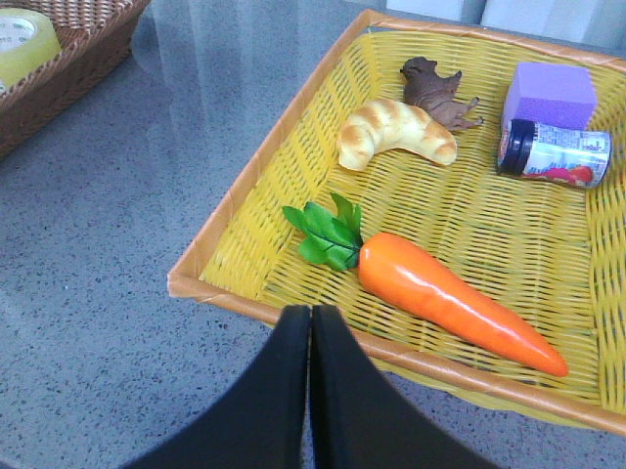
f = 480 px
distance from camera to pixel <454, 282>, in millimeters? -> It's about 304 mm away.
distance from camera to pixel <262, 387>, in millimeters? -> It's about 77 mm away.
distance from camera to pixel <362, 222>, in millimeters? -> It's about 376 mm away.
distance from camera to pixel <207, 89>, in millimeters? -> It's about 518 mm away.
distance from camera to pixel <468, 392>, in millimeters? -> It's about 229 mm away.
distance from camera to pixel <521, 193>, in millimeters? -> It's about 409 mm away.
